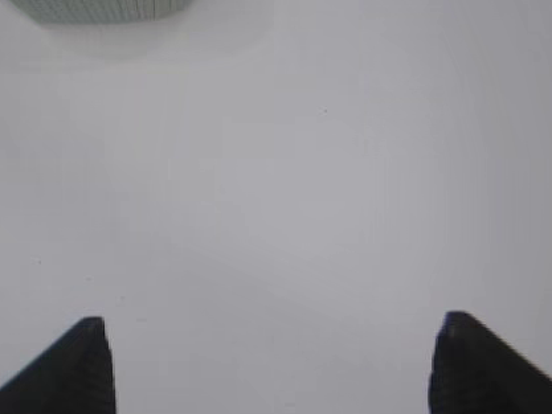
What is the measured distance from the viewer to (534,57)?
1.584 feet

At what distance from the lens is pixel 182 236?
1.402 feet

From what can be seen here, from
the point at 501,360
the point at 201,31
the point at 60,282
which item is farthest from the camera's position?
the point at 201,31

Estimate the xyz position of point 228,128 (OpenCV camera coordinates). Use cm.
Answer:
(-3.3, -5.4, 44.6)

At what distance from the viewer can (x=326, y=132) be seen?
453 millimetres

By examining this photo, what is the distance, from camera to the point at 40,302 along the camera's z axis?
0.409 metres

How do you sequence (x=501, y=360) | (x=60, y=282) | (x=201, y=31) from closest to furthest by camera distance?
(x=501, y=360)
(x=60, y=282)
(x=201, y=31)

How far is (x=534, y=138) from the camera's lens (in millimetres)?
469

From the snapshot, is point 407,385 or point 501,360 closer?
point 501,360

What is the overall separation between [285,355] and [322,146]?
0.144 metres

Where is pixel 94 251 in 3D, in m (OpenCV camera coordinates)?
(-0.117, 0.029, 0.419)

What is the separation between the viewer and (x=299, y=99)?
0.456 meters

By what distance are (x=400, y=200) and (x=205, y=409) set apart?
189 mm

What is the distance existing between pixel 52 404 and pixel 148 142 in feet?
1.180

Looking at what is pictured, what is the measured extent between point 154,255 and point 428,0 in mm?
274

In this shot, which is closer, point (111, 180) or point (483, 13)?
point (111, 180)

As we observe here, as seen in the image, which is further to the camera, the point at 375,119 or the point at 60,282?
the point at 375,119

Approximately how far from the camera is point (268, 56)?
1.510 ft

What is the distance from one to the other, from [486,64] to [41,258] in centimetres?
33.9

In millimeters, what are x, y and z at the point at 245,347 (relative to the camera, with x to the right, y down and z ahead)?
(-19, 90, 418)

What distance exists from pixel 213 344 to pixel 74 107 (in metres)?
0.183

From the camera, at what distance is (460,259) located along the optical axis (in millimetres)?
445

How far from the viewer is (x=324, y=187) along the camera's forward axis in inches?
17.52
